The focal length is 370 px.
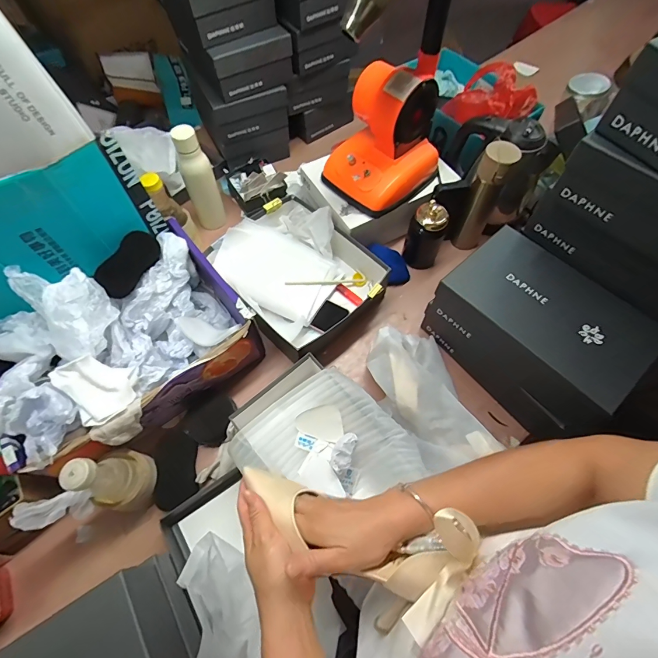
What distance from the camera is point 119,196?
2.011 feet

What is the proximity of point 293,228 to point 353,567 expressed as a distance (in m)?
0.65

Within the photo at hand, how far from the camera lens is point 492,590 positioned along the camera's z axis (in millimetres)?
258

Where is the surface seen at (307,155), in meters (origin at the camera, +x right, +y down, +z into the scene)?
(-0.063, -0.513, 1.082)

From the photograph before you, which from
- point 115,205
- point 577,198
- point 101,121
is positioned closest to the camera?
point 577,198

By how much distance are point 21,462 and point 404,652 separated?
55.2cm

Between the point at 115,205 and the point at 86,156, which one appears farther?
the point at 115,205

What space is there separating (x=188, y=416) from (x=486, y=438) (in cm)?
51.7

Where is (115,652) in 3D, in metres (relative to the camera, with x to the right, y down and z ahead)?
(-0.227, 0.344, 0.389)

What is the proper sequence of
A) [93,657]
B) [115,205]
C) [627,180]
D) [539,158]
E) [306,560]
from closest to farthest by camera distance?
[306,560] < [93,657] < [627,180] < [115,205] < [539,158]

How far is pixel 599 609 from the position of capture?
200 millimetres

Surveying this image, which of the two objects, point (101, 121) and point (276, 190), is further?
point (101, 121)

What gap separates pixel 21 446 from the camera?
533 millimetres

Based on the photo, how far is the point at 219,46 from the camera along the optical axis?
0.76 metres

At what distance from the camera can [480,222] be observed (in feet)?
2.71

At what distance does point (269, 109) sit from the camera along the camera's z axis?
0.88 meters

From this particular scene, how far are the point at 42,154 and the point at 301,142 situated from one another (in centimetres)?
70.9

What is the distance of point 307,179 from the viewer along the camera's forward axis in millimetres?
841

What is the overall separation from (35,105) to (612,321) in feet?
2.83

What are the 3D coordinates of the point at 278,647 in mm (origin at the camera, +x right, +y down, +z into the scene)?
(-45, 283, 326)

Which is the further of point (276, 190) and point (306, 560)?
point (276, 190)

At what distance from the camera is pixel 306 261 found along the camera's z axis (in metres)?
0.78

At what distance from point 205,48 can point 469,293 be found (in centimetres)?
72.2
